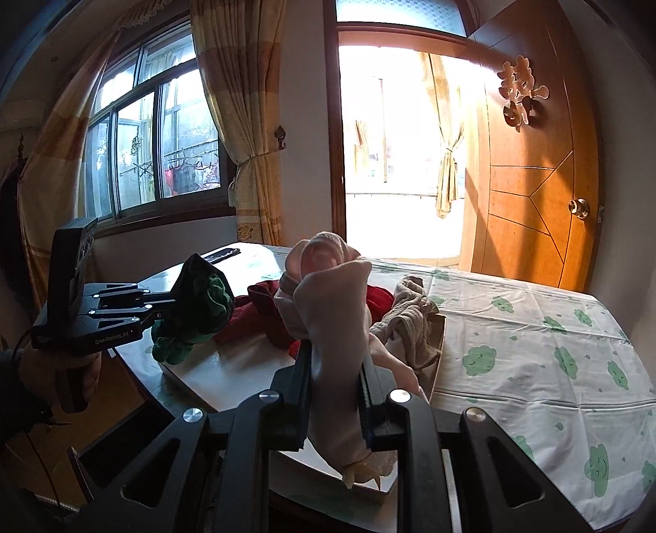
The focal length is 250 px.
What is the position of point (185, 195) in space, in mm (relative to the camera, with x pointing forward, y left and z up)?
(1235, 843, 533)

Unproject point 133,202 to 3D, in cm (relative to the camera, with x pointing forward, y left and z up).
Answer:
(139.8, 147.5, 63.3)

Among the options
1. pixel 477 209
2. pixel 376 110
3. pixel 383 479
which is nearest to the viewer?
pixel 383 479

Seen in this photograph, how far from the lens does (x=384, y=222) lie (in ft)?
8.213

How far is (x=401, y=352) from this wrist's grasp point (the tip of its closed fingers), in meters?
0.117

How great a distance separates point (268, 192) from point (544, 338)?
3.804 feet

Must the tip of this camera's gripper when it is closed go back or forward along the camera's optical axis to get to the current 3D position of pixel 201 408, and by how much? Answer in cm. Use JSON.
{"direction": "forward", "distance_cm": 8.4}

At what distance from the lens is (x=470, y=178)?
1225 millimetres

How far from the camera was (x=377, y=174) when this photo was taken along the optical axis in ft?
7.802

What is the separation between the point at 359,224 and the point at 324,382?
2.537 meters

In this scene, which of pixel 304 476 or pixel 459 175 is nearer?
pixel 304 476

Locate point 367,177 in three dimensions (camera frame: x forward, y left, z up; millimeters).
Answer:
(2395, -381, 1119)

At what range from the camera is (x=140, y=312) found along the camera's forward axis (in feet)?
0.593

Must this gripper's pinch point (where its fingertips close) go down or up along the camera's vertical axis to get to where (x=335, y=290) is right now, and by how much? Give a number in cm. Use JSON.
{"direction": "up", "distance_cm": 3.5}

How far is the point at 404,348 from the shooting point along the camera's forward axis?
0.226 metres

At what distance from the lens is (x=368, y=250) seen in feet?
8.602

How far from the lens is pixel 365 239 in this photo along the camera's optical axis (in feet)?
8.453

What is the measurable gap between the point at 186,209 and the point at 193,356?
1286 millimetres

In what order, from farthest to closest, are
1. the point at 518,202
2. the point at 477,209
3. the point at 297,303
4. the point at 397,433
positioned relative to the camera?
the point at 477,209, the point at 518,202, the point at 297,303, the point at 397,433

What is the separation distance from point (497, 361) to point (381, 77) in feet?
9.208

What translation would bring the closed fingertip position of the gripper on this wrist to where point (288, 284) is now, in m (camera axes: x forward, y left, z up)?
(-0.013, 0.020, 0.038)

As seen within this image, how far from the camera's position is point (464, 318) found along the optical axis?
36.4 cm

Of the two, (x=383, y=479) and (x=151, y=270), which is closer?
(x=383, y=479)

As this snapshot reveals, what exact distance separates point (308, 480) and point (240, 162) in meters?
1.225

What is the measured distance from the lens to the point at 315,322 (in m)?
0.098

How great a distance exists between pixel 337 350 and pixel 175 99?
190.2 centimetres

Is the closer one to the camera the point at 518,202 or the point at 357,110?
the point at 518,202
